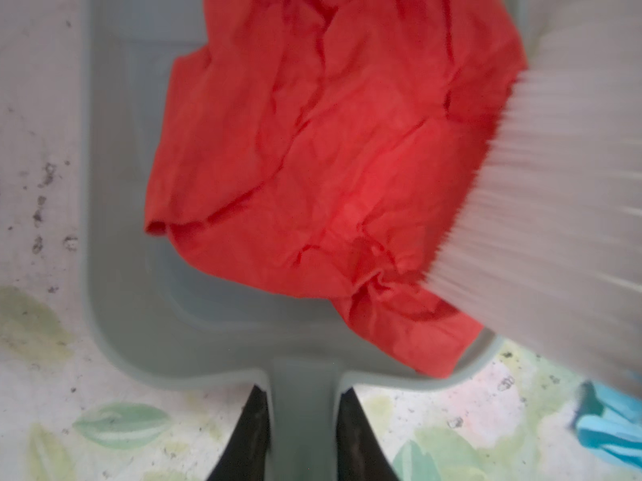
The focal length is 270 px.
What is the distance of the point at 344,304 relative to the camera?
2.75 inches

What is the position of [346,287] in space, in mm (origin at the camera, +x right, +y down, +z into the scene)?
(6, 11, 67)

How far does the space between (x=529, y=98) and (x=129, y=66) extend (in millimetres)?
115

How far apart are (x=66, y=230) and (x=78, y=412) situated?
0.068 m

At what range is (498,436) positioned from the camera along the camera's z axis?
0.124 m

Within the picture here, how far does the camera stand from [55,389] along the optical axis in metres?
0.099

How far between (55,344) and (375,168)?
129 millimetres

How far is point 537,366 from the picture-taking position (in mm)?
119

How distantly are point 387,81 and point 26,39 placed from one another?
11.4 centimetres

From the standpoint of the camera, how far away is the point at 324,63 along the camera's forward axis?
6.4cm

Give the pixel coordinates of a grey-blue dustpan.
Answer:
(122,292)

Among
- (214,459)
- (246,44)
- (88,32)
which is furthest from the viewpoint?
(214,459)

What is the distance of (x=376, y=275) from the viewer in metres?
0.068

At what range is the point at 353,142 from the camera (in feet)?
0.219

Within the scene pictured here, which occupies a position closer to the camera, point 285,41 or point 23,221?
point 285,41

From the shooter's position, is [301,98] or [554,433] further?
[554,433]

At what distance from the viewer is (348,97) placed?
6.5cm

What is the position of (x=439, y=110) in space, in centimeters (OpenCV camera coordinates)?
(3.1, -3.2, 7.3)
